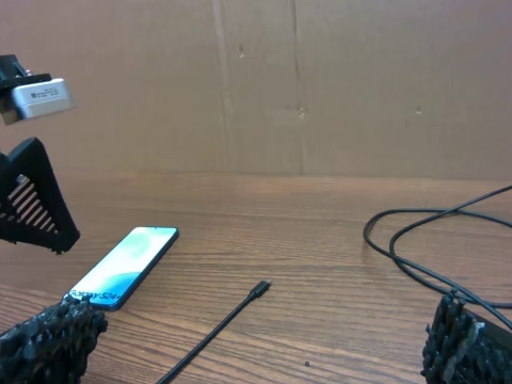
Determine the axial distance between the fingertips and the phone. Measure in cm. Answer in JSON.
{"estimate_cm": 25.1}
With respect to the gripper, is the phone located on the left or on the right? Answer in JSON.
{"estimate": "left"}
